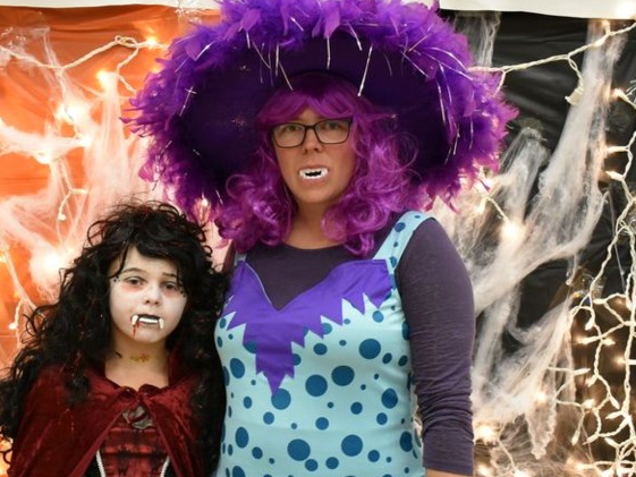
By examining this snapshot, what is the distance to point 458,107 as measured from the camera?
1303 mm

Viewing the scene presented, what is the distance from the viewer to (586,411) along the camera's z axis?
2.09 meters

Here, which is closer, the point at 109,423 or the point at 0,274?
the point at 109,423

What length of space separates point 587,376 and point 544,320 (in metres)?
0.20

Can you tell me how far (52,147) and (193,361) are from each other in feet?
2.63

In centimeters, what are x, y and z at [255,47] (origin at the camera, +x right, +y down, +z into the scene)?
(-10, -32, 125)

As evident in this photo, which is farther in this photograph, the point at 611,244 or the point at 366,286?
the point at 611,244

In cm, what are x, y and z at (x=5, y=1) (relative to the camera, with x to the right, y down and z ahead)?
(-77, -58, 181)

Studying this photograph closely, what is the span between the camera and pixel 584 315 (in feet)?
6.85

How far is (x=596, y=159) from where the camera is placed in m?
2.07

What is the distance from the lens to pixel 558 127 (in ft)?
6.78

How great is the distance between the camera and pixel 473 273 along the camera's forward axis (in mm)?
2048

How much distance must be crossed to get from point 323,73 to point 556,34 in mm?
968

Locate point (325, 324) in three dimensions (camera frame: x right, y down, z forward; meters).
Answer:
(0.01, 0.14, 1.21)

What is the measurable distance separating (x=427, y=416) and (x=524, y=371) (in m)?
0.97

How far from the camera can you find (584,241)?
2077mm

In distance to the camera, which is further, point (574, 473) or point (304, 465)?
point (574, 473)

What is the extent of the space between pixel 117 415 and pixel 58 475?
0.50 feet

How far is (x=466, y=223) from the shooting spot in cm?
204

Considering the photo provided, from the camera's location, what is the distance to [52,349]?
55.0 inches

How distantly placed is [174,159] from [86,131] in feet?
1.89
